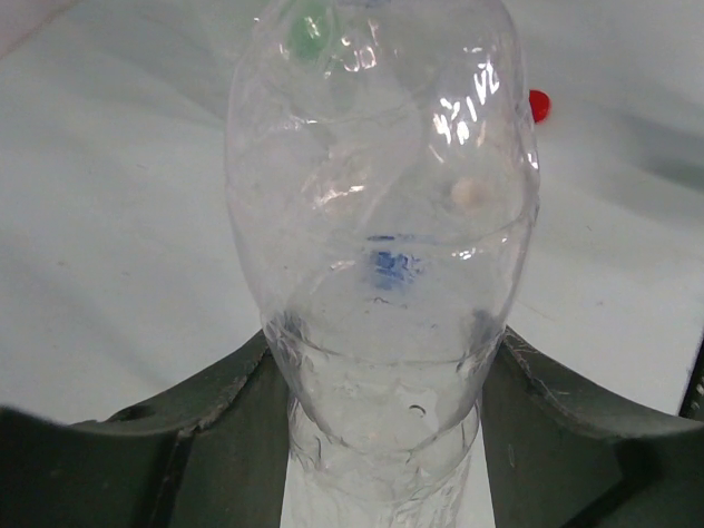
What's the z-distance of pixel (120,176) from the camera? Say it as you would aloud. four hundred forty-three millimetres
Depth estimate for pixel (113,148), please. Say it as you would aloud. four hundred sixty millimetres
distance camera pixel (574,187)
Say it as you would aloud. three hundred eighty millimetres
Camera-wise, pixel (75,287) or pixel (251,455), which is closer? pixel (251,455)
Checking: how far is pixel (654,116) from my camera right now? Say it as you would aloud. four hundred two millimetres
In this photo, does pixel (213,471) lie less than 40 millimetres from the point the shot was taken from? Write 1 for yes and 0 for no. 0
